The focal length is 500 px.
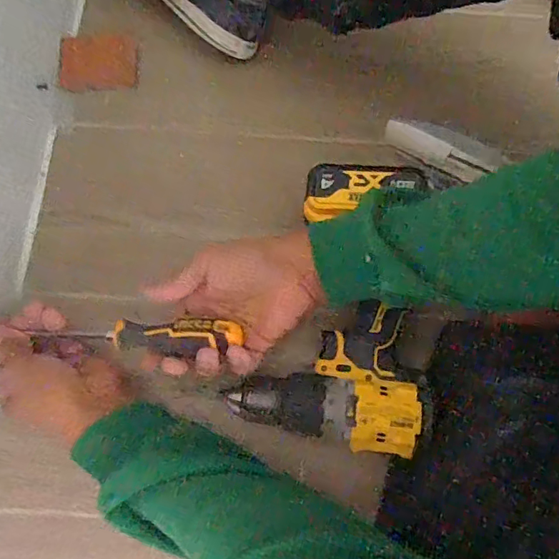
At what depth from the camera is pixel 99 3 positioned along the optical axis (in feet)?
2.02

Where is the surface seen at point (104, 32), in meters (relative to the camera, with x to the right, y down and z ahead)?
(-0.216, -0.303, 0.612)

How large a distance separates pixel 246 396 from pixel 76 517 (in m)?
0.19

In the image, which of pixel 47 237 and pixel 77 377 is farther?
pixel 47 237

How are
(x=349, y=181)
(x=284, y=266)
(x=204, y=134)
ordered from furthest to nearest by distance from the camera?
(x=204, y=134)
(x=349, y=181)
(x=284, y=266)

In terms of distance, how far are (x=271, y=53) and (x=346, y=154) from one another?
152 millimetres

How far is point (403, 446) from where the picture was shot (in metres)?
0.42

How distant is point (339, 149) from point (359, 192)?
0.14 meters

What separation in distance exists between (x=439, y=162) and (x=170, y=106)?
1.045 feet

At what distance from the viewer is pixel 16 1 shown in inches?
22.68

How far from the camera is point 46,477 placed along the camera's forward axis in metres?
0.46

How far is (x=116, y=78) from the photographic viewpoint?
60.4 cm

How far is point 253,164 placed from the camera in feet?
1.88

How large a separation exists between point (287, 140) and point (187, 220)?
15.0 cm

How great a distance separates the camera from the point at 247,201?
56.0cm

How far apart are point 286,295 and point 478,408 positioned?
0.591 ft

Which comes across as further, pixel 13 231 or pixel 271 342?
pixel 13 231

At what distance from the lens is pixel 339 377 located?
442mm

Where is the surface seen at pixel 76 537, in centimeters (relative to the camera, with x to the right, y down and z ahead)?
(-18.0, 22.9, 44.2)

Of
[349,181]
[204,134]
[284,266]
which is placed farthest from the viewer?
[204,134]

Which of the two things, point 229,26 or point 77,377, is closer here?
point 77,377

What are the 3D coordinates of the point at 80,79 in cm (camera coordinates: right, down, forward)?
(-23.8, -23.8, 59.5)

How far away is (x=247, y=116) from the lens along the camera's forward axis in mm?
588
